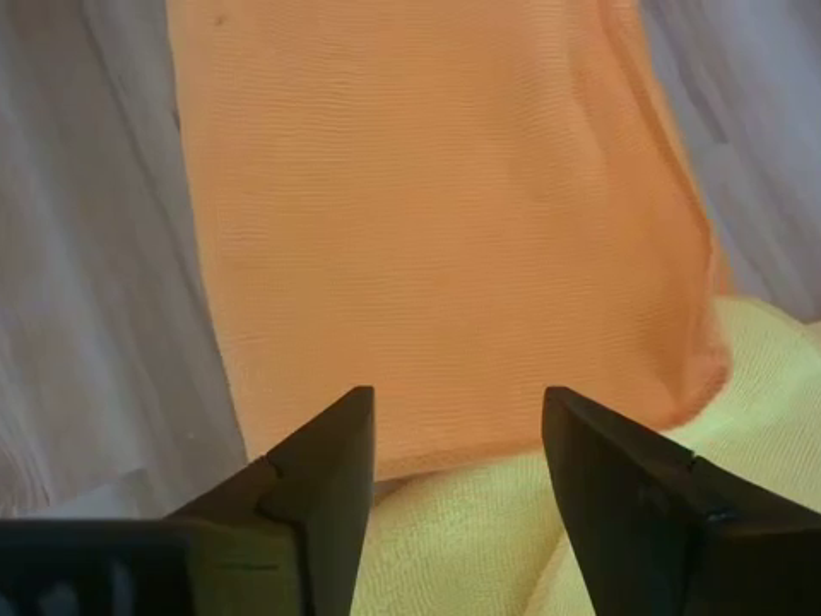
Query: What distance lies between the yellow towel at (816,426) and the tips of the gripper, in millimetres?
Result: roughly 176 mm
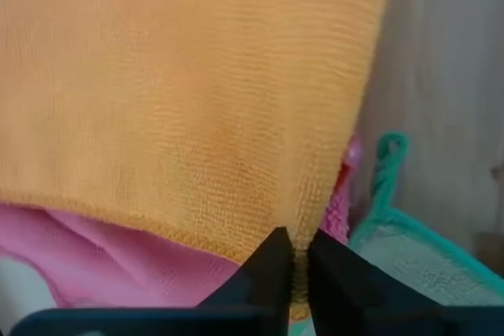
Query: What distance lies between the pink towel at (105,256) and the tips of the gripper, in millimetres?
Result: roughly 102 mm
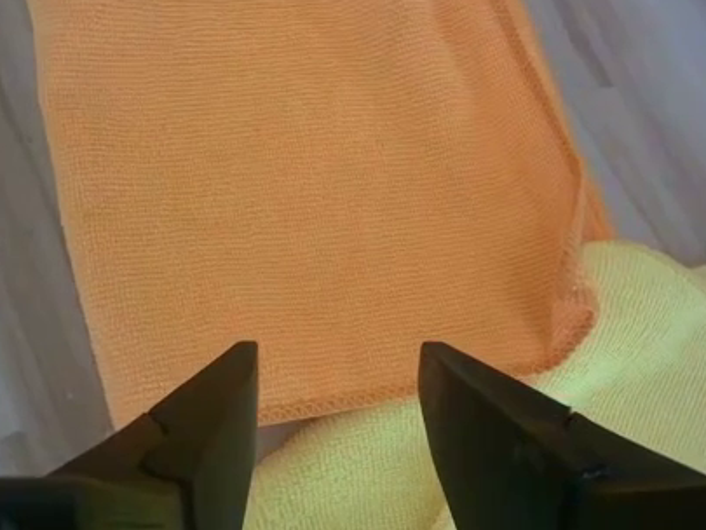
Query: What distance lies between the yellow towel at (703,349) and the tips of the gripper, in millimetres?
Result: roughly 174 mm
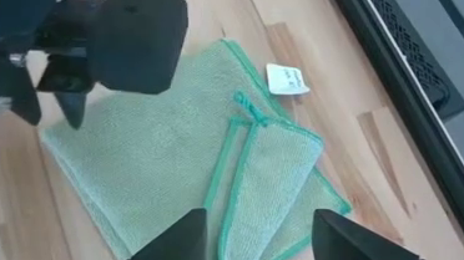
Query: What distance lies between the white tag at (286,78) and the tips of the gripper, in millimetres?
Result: roughly 290 mm
